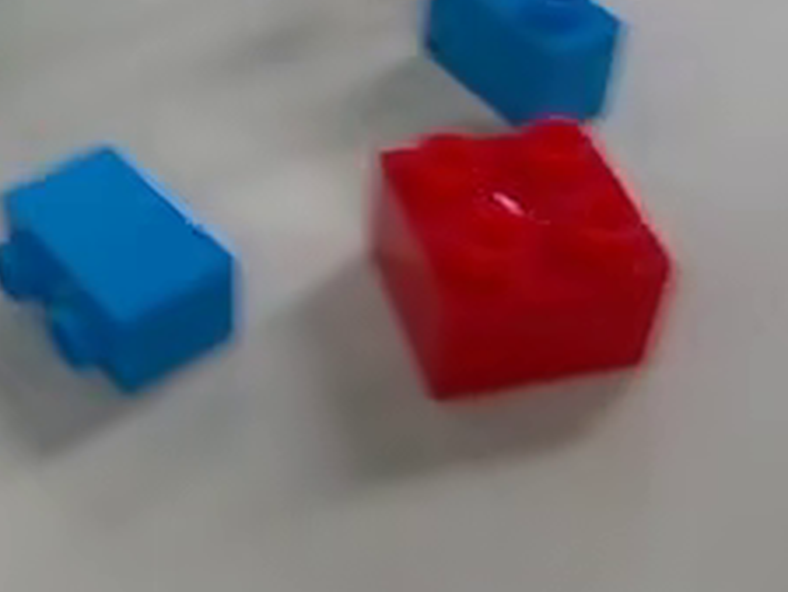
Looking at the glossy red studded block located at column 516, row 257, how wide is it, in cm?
3.8

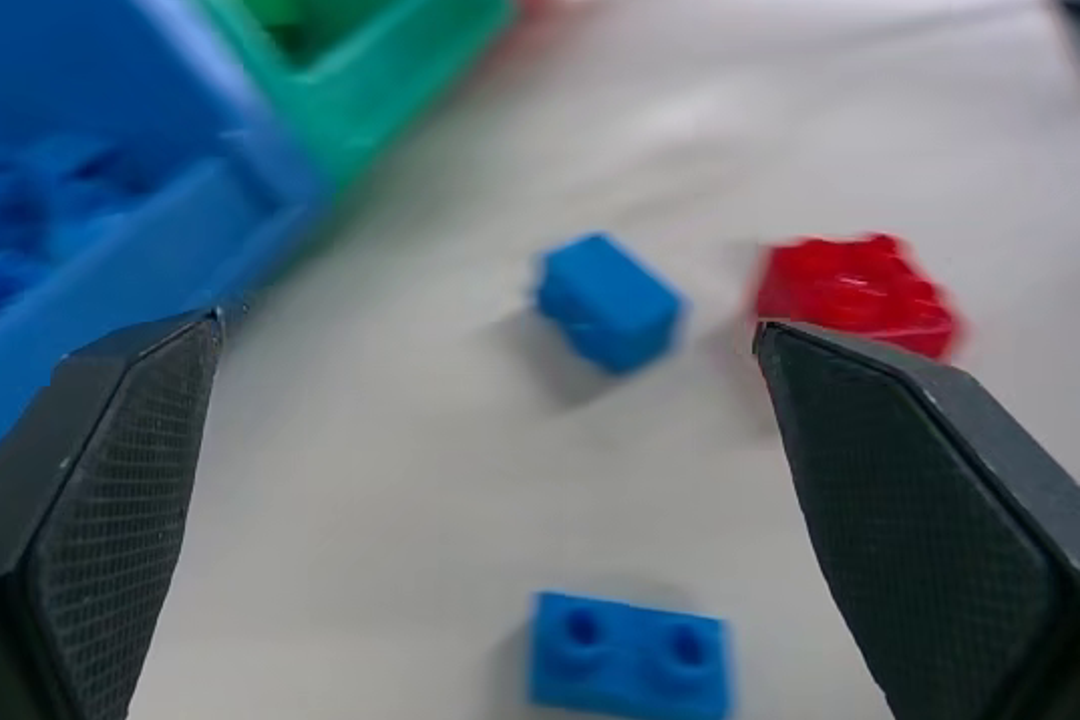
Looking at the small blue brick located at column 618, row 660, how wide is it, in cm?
1.7

